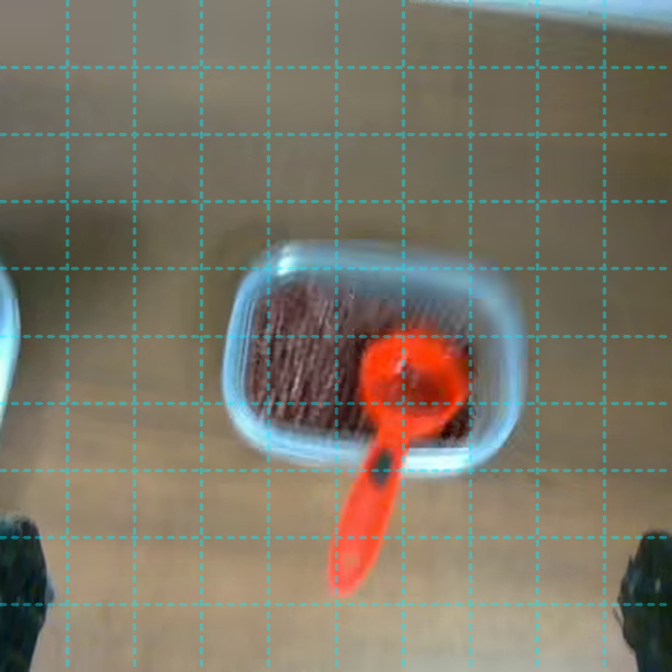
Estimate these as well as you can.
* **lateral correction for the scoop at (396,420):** Right.
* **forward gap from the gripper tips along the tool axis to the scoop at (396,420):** 8.5 inches.
